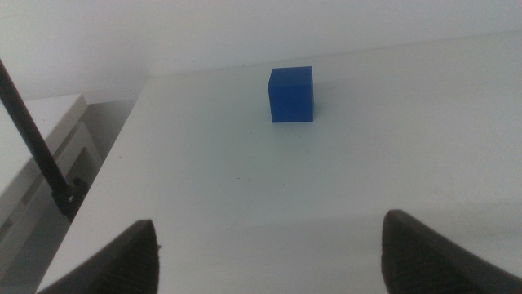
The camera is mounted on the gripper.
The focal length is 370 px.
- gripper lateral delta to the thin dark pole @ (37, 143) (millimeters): left: 252
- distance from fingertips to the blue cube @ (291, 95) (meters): 0.304
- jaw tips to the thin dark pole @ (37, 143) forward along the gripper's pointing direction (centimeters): 28.8
